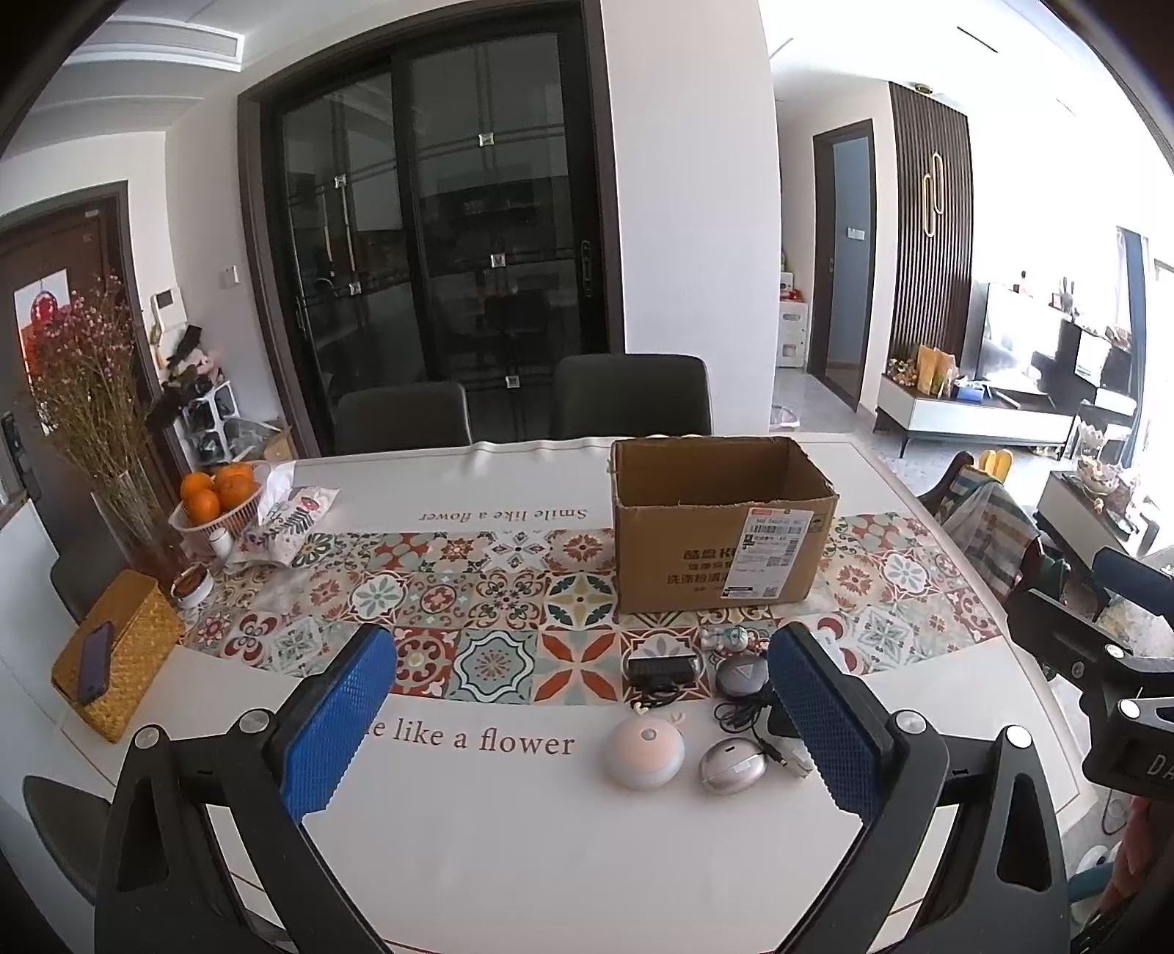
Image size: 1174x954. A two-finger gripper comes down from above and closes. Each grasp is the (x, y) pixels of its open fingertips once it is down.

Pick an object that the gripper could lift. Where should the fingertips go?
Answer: [[594, 753], [693, 760]]

